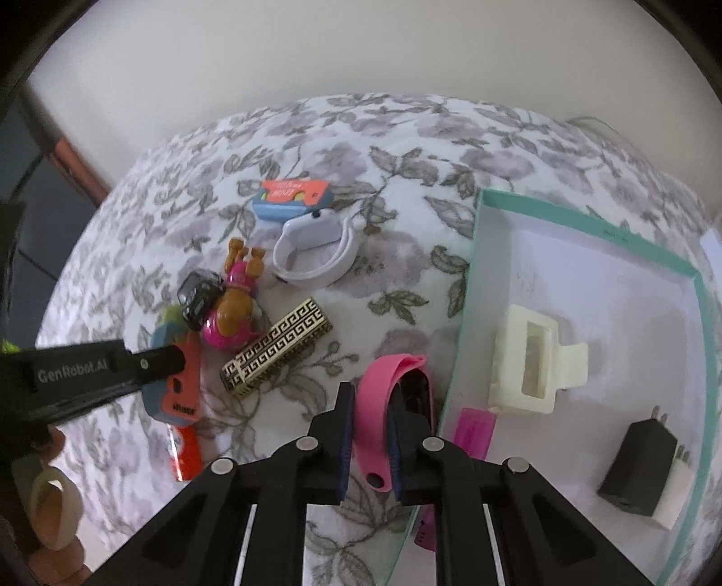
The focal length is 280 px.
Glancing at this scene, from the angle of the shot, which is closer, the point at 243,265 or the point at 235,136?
the point at 243,265

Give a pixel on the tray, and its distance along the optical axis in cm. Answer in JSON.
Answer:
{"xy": [586, 221], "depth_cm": 14.2}

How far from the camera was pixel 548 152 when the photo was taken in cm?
20.6

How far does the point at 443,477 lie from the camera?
0.063 m

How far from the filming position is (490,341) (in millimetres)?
149

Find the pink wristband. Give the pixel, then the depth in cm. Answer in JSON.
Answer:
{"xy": [386, 397], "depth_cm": 10.3}

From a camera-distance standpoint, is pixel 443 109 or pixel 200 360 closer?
pixel 200 360

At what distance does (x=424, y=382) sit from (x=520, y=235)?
0.425ft

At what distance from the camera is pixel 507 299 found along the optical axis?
15.7 cm

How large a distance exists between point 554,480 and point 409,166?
261 millimetres

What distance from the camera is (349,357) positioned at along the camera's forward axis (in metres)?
0.165

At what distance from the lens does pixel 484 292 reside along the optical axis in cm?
16.1

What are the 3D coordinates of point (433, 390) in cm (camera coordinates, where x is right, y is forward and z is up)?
(3.8, 14.9, -4.1)

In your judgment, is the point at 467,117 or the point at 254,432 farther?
the point at 467,117

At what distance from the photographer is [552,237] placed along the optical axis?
16.6 centimetres

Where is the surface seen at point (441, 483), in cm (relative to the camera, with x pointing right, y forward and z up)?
(2.0, 6.3, -4.5)

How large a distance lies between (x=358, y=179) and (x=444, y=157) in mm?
84

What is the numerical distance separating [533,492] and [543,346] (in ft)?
0.292

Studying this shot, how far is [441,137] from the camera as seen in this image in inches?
9.19
